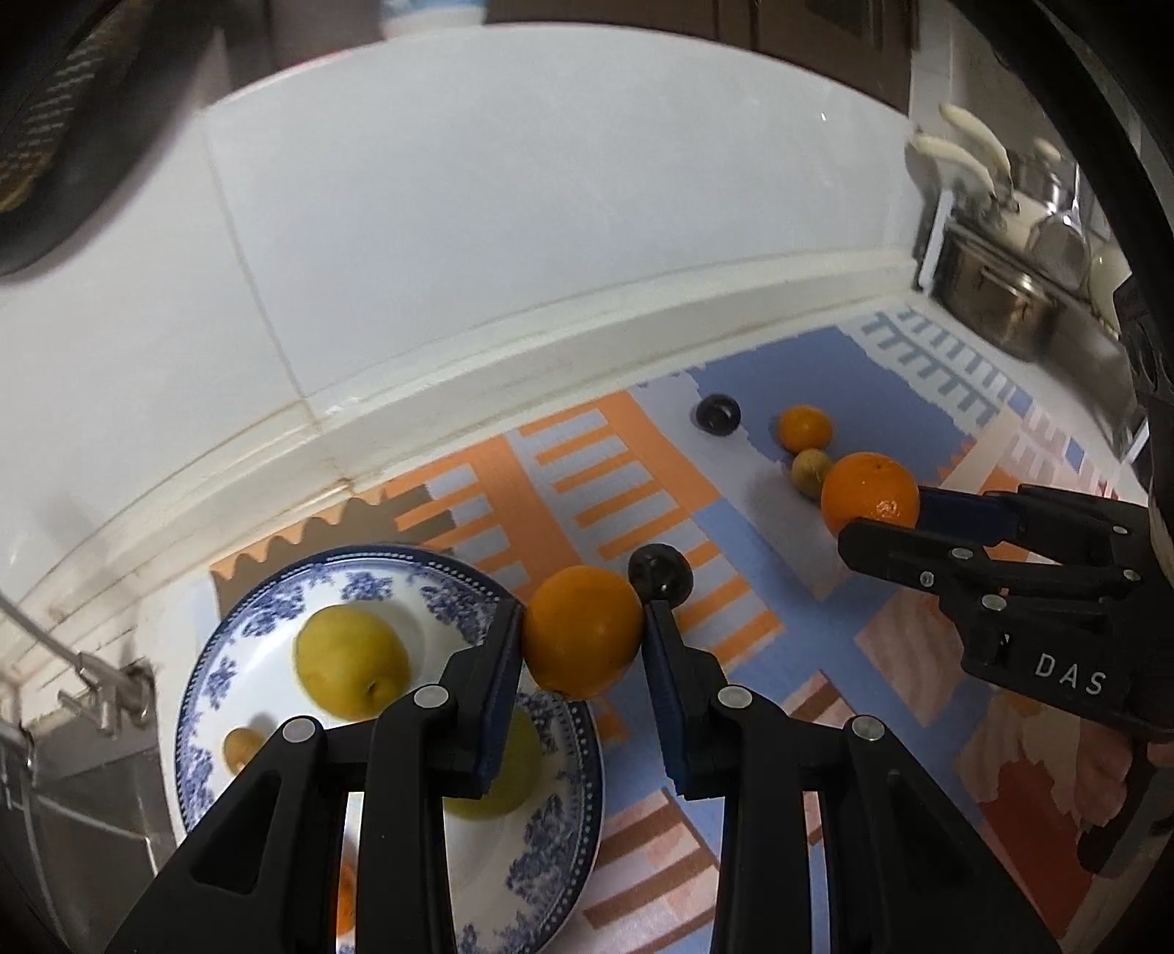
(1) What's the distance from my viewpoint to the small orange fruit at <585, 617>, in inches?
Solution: 4.2 inches
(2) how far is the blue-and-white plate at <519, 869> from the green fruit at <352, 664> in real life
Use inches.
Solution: 3.9 inches
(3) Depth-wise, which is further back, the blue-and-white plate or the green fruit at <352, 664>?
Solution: the green fruit
